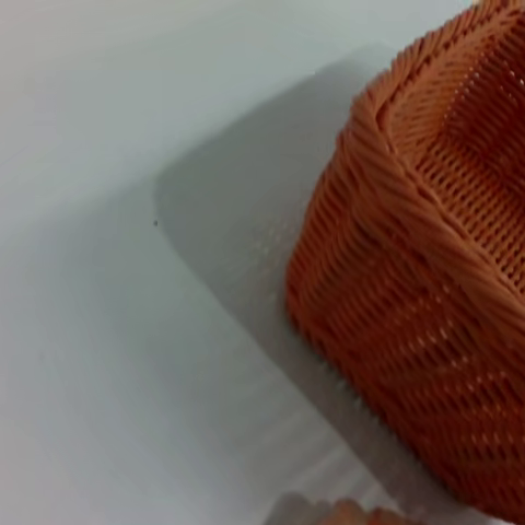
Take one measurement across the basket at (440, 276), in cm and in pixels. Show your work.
True size ≈ 19.4 cm
Opposite edges: (440, 30), (440, 478)
Size in pixels = 478 - 30 = 448 px
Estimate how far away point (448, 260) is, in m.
0.20
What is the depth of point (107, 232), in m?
0.25
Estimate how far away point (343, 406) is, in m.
0.28
